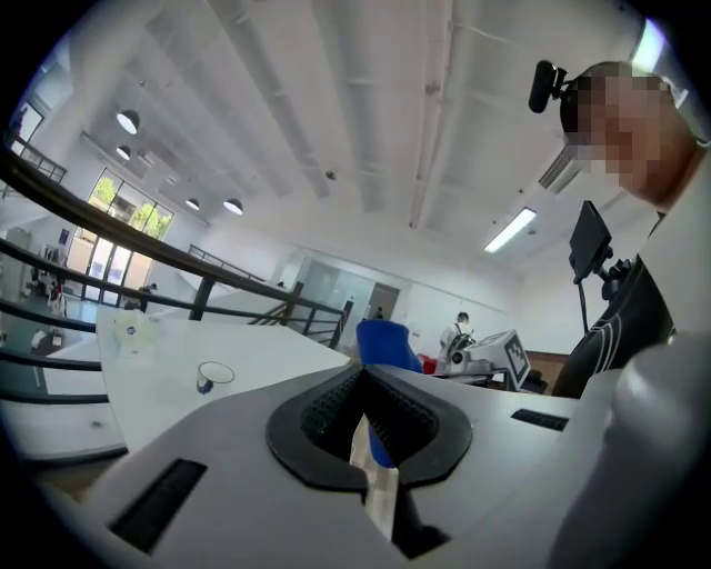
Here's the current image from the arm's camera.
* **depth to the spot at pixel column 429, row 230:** 375 cm
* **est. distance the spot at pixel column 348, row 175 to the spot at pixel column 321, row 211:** 135 cm
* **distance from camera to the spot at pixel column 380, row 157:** 251 cm
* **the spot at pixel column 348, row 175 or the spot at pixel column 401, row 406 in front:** the spot at pixel column 401, row 406
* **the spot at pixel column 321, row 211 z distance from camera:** 422 cm
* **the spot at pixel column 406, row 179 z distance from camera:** 275 cm
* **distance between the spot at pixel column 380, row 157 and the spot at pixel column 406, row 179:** 62 cm
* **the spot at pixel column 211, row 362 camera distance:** 43 cm
